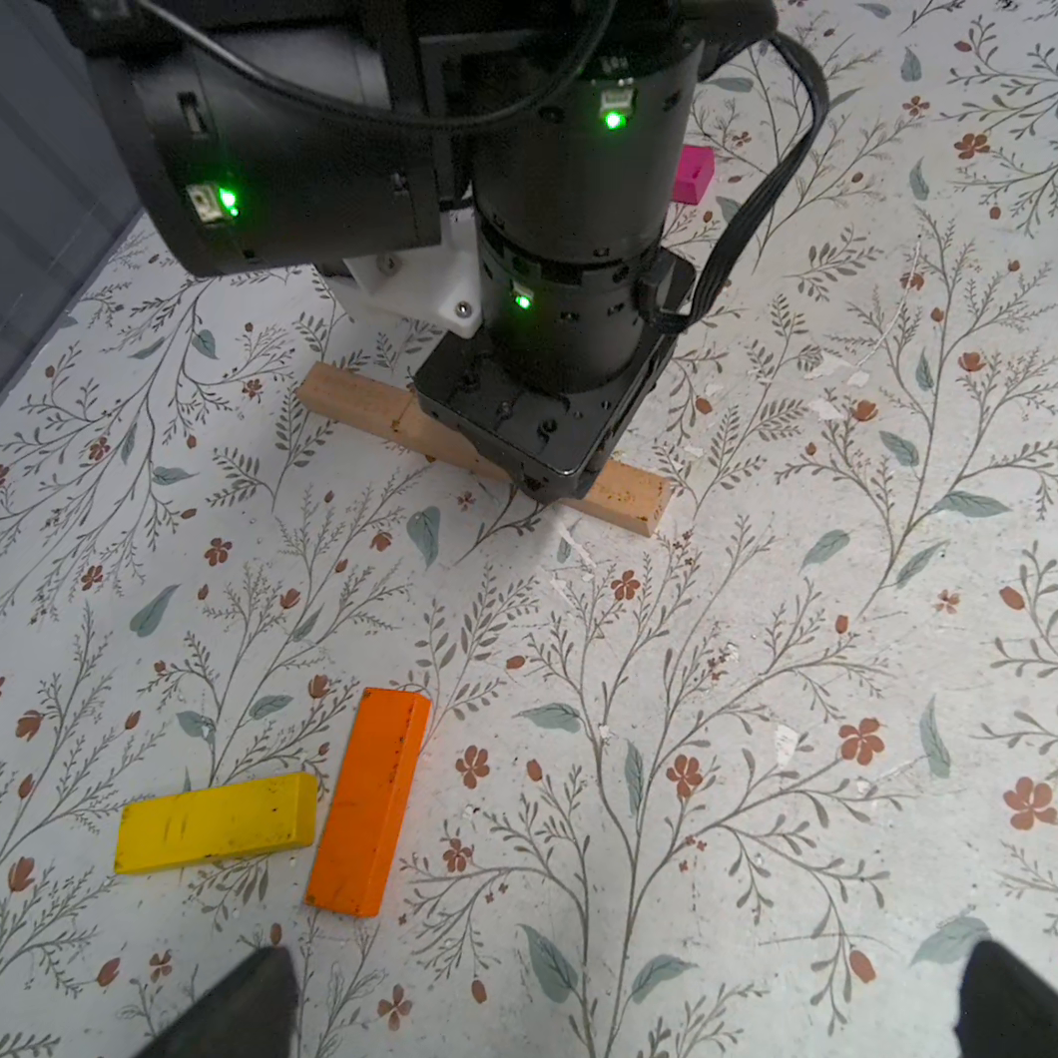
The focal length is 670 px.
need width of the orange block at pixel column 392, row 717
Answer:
That'd be about 3.2 centimetres.
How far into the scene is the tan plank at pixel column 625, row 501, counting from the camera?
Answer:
Somewhere near 32.2 centimetres.
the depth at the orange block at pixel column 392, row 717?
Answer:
About 30.3 centimetres.
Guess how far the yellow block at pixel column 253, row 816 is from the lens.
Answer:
I'd estimate 29.8 centimetres.
